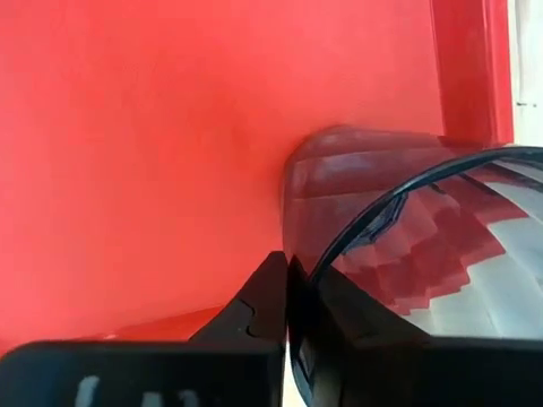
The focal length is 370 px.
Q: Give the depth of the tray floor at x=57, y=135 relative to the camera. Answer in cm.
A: Its depth is about 17.0 cm.
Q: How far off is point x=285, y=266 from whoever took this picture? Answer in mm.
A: 92 mm from the camera.
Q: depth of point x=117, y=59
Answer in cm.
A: About 16.1 cm.
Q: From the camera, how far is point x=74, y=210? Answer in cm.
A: Close to 18.3 cm.
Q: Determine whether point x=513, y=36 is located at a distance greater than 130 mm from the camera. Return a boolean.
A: true
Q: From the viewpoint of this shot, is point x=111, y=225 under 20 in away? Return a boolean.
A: true
